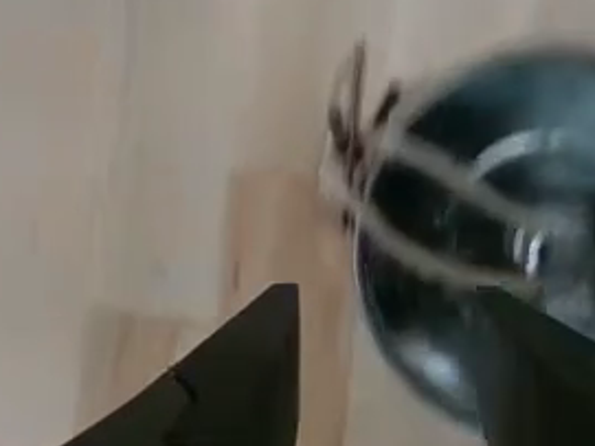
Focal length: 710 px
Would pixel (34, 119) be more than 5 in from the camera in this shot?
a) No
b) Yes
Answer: b
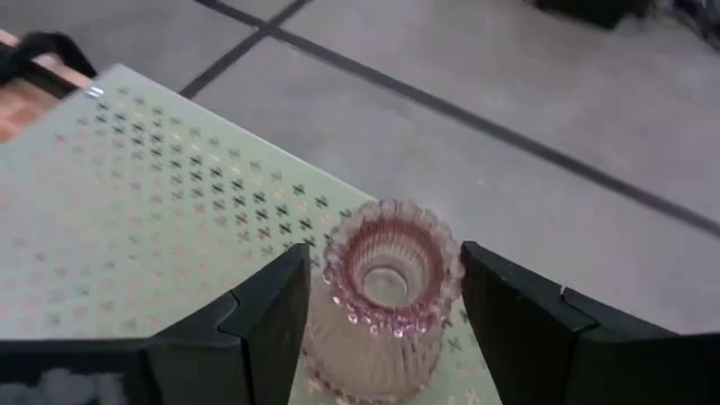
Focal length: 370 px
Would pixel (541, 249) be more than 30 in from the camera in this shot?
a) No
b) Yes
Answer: b
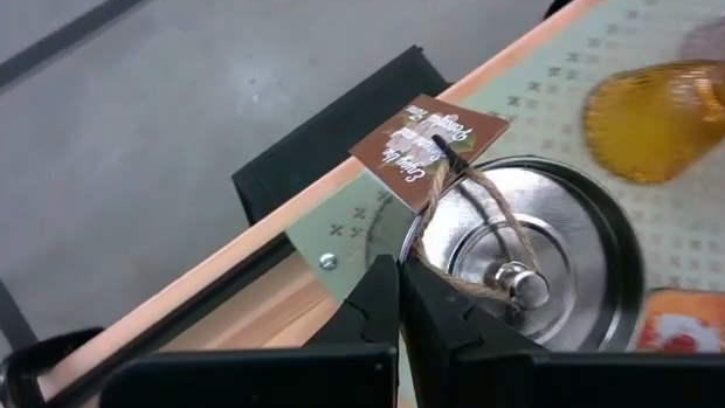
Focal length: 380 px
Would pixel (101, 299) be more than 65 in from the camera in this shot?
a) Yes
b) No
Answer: b
